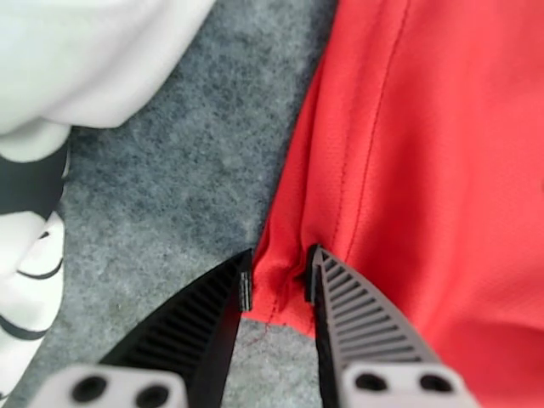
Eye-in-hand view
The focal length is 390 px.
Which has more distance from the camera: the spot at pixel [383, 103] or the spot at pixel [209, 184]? The spot at pixel [209, 184].
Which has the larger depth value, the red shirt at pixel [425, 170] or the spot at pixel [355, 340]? The red shirt at pixel [425, 170].
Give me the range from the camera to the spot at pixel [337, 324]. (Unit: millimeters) Roughly 90 mm.
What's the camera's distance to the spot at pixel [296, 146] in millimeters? Roughly 138 mm.
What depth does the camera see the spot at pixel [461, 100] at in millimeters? Roughly 122 mm.
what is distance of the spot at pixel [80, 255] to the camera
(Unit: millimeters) Roughly 160 mm.
